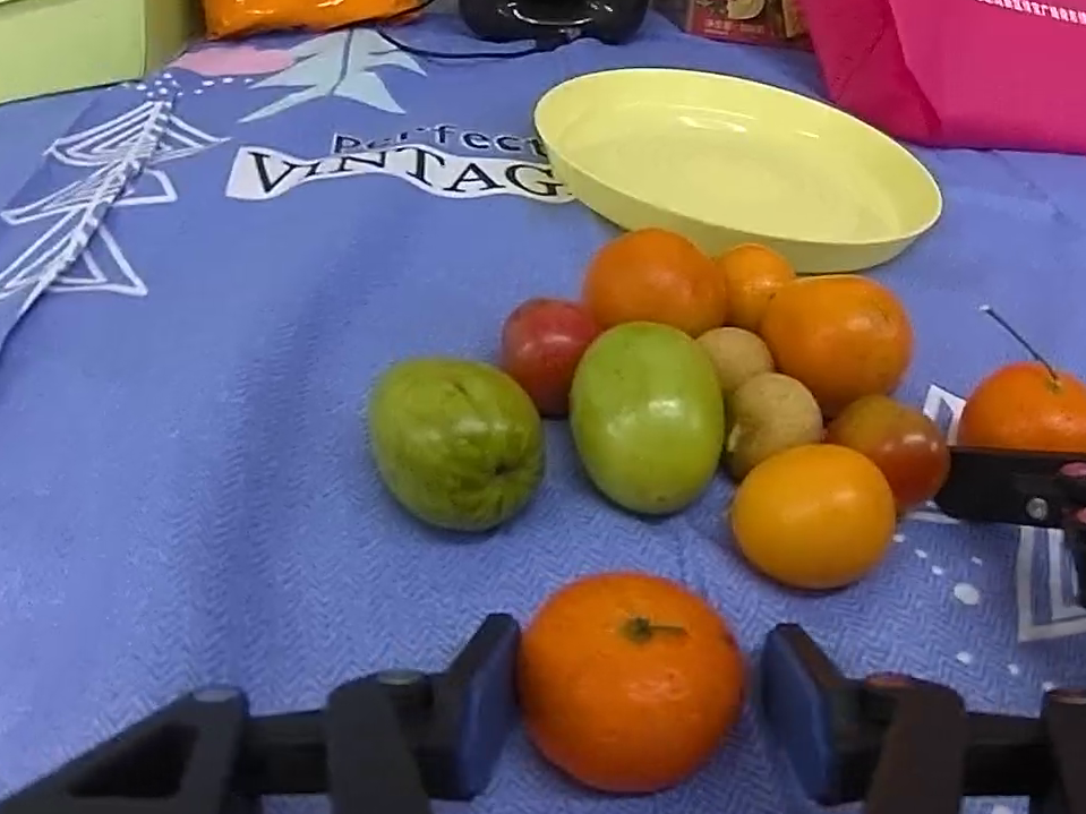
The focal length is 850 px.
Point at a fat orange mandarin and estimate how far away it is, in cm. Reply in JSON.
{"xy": [631, 679], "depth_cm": 12.7}
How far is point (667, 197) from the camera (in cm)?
34.1
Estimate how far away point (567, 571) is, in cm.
18.5
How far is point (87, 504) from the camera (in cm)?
17.3
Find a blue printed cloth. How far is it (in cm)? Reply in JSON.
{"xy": [48, 394], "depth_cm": 20.0}
